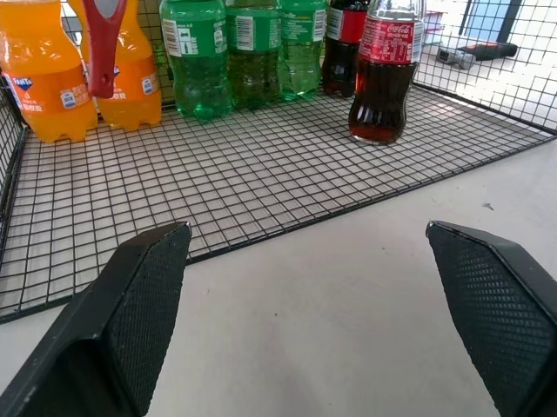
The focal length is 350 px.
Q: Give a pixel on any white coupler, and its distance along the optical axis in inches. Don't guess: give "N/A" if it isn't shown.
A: N/A
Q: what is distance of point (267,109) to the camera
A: 16.9 inches
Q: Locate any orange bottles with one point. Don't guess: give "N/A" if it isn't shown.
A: (77,69)
